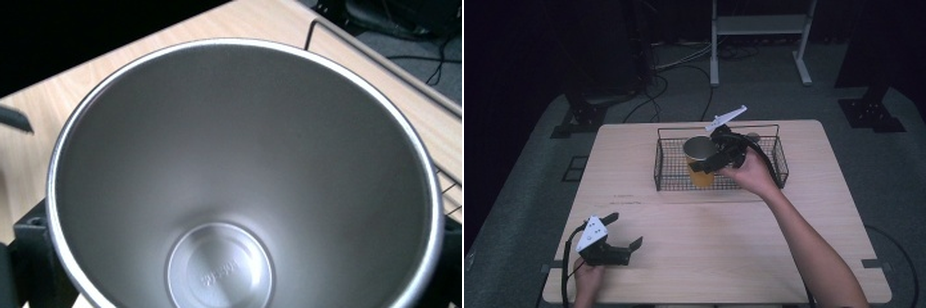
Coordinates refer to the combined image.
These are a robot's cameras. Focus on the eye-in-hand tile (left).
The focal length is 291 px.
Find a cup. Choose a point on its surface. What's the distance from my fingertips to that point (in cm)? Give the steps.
Where the fingertips would meet: pixel (216, 176), depth ~ 11.2 cm
Cup: pixel (245, 165), depth ~ 10.6 cm
Forward = object depth - fingertip depth = 10.6 - 11.2 = -0.6 cm
Right of the fingertips ~ 1.0 cm
Down from the fingertips ~ -0.4 cm
Straight-line distance = sqrt(forward**2 + right**2 + down**2) = sqrt((-0.6)**2 + 1.0**2 + (-0.4)**2) = 1.2 cm
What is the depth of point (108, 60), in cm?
43.2
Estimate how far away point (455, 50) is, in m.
1.23
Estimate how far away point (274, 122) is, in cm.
8.4
